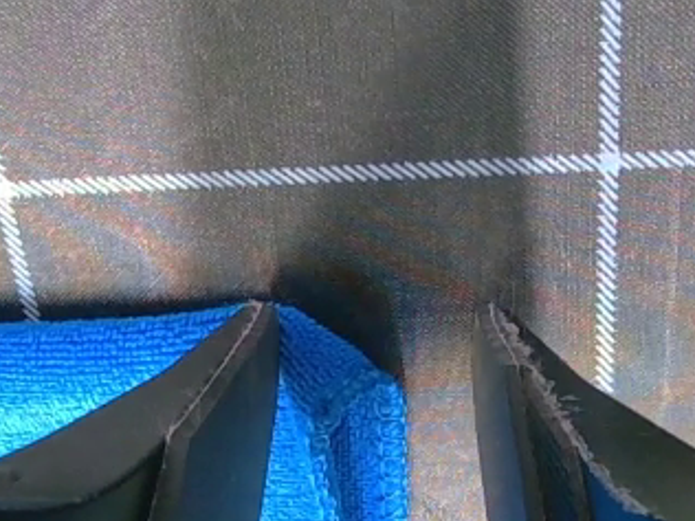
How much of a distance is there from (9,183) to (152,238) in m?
0.03

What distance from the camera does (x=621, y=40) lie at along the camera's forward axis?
12.9 cm

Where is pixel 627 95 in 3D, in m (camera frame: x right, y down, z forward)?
(0.044, -0.026, 0.132)

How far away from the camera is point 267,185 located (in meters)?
0.15

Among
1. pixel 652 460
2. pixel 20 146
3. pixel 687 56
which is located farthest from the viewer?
pixel 20 146

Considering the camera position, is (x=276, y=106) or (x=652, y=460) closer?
(x=652, y=460)

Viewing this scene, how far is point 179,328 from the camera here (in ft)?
0.50

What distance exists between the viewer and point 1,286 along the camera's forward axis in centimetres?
16.2

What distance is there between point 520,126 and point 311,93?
0.112 ft

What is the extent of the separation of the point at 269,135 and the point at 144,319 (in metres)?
0.04

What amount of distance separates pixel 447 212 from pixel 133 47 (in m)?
0.06

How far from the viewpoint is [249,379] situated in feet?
0.38

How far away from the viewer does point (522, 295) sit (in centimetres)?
14.8

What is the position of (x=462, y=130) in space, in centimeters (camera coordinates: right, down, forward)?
(1.9, -2.1, 13.8)

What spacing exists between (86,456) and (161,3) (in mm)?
81

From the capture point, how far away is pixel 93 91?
0.473ft

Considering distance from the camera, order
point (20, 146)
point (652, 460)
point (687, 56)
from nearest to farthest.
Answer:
1. point (652, 460)
2. point (687, 56)
3. point (20, 146)

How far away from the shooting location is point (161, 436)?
0.09 m

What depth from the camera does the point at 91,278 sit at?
6.23 inches

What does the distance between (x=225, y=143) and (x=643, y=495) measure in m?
0.09

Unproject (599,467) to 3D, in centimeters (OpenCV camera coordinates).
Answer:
(2.4, 1.9, 8.0)

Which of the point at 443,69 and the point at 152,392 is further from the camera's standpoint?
the point at 443,69

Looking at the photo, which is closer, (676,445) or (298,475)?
(676,445)
